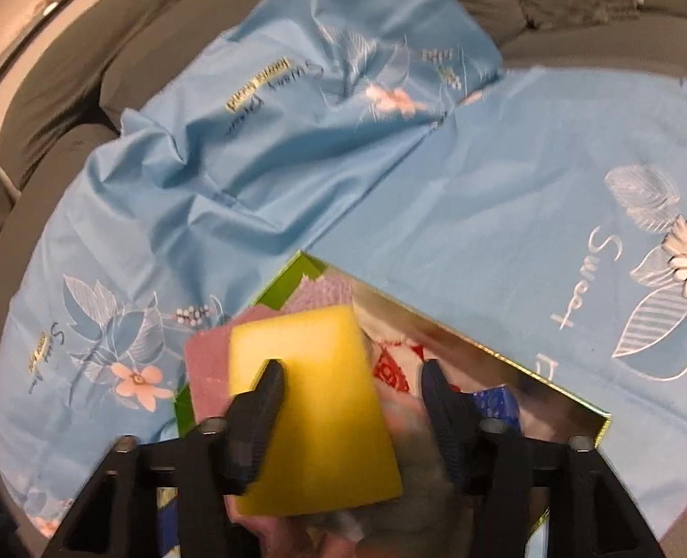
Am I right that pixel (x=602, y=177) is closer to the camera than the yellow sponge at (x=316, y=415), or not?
Nope
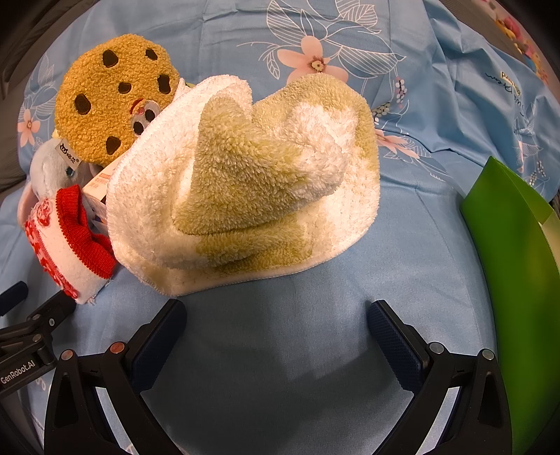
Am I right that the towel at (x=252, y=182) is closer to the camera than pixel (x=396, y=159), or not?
Yep
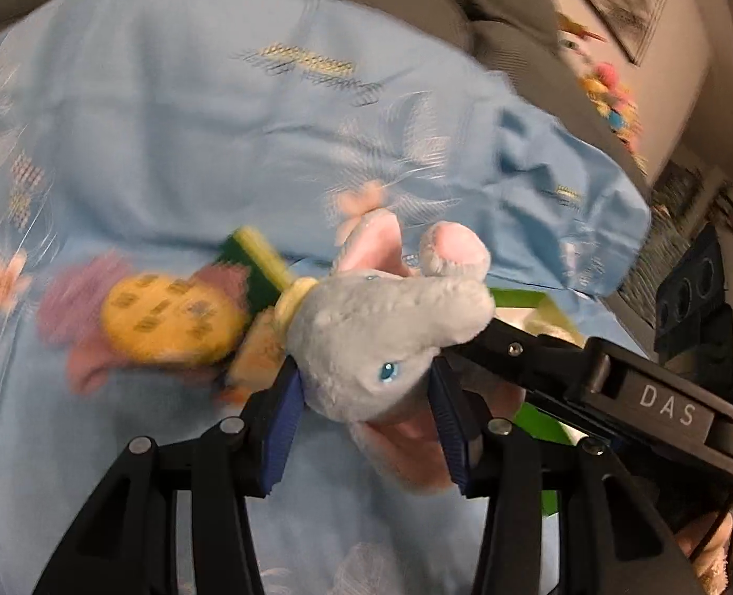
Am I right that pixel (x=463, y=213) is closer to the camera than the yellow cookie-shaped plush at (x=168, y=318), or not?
Nope
